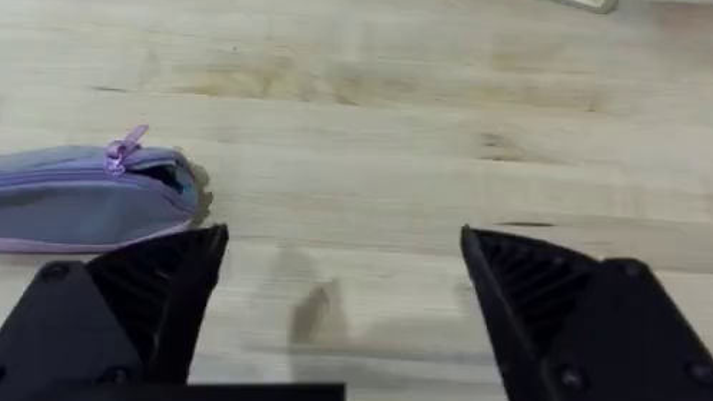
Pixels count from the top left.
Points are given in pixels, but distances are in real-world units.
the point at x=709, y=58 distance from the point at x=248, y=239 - 18.9 inches
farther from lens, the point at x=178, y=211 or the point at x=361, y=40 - the point at x=361, y=40
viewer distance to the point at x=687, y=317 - 18.1 inches
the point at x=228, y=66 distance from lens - 19.6 inches
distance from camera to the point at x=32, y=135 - 18.5 inches
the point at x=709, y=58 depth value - 20.6 inches
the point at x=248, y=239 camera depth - 18.0 inches
